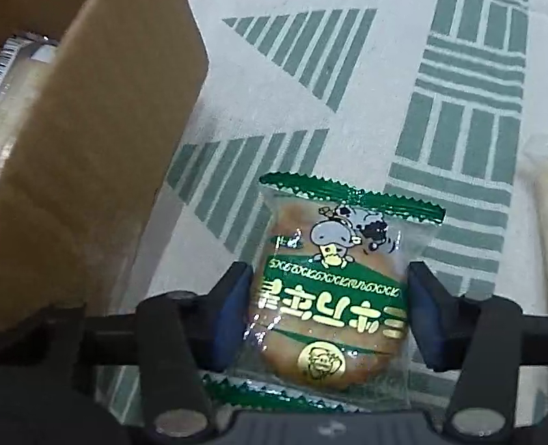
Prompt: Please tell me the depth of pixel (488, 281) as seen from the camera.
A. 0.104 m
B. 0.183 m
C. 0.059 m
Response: B

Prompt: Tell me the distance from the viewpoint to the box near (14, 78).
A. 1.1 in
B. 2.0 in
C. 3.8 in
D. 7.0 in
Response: D

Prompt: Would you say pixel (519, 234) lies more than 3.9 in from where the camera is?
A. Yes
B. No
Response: A

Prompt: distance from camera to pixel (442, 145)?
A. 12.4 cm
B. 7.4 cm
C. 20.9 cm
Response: C

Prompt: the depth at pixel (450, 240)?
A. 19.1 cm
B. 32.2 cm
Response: A

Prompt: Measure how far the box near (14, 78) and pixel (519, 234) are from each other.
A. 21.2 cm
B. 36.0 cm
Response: A

